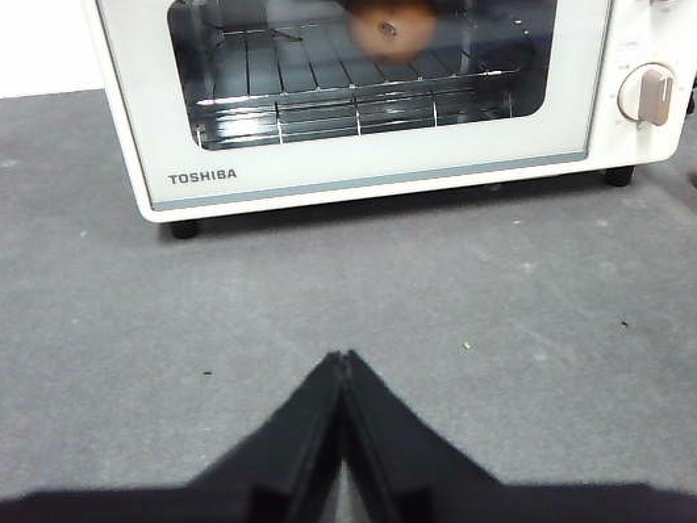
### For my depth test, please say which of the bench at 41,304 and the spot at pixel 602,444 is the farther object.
the bench at 41,304

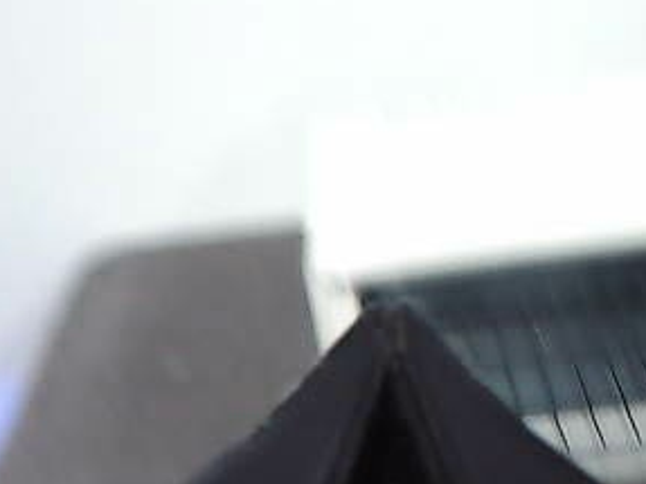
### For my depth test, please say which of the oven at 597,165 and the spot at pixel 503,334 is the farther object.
the spot at pixel 503,334

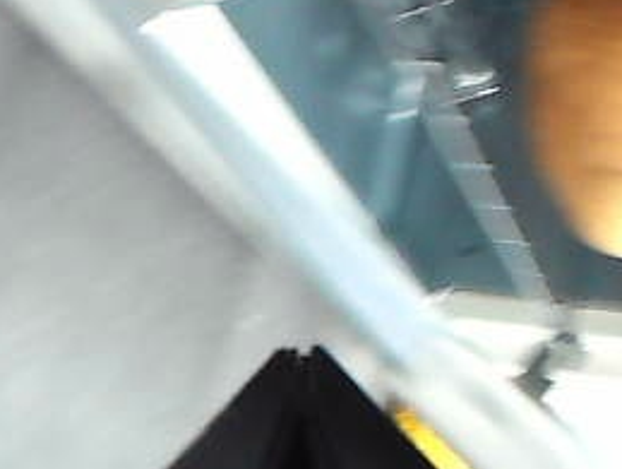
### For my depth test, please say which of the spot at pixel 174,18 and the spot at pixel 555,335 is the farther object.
the spot at pixel 555,335

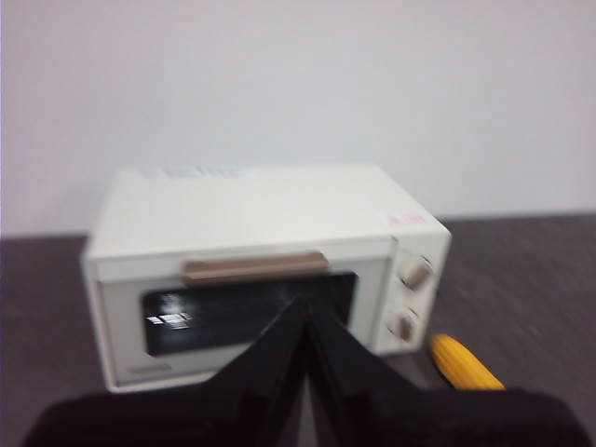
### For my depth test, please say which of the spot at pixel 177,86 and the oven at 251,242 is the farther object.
the spot at pixel 177,86

